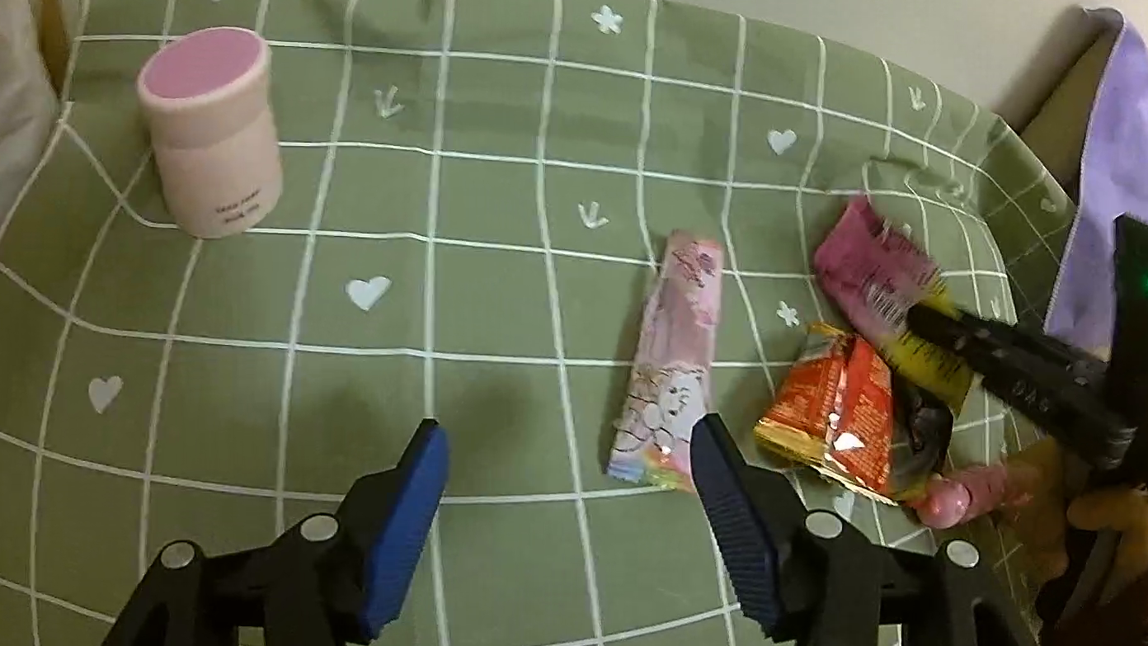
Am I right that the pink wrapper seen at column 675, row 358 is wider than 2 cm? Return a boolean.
true
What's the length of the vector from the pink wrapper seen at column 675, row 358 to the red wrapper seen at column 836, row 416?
approximately 7.3 cm
